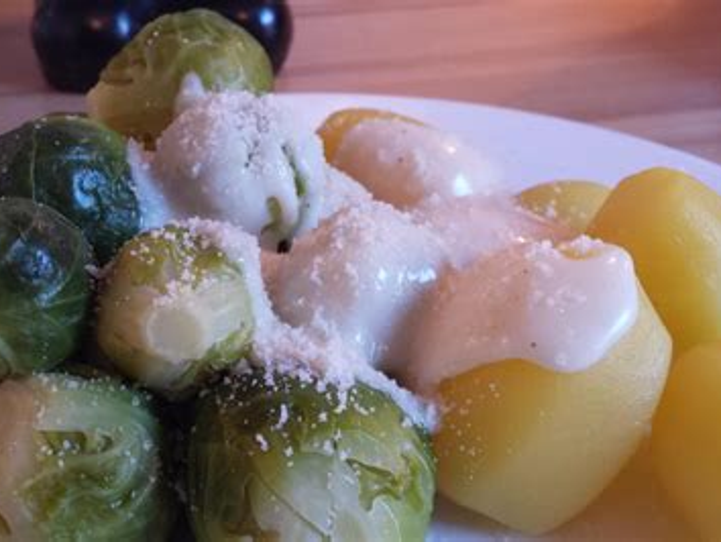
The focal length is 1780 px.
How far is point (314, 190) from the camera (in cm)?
38.9
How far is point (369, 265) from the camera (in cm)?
35.8
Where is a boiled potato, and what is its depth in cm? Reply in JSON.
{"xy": [548, 428], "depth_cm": 33.8}
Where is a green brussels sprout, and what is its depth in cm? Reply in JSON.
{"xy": [60, 176], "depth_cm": 36.7}
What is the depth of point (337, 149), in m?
0.437
